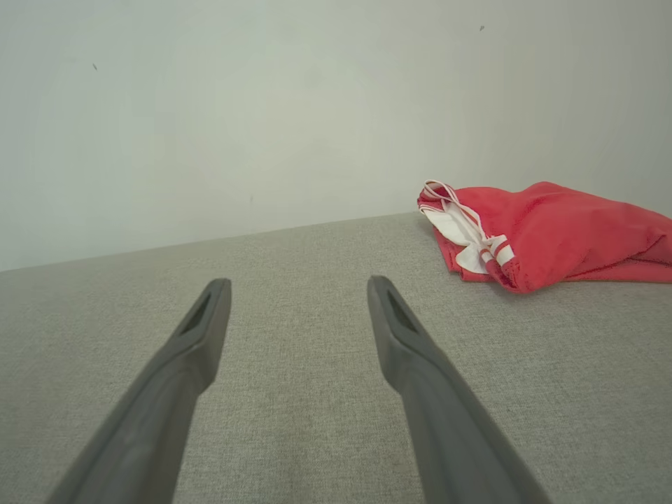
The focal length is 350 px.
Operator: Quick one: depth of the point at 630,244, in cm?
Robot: 26.8
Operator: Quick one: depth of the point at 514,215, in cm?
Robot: 30.9
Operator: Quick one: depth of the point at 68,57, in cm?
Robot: 49.7
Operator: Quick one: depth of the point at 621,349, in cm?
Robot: 21.1
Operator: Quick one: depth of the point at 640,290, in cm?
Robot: 25.8
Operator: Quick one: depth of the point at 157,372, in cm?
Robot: 7.0
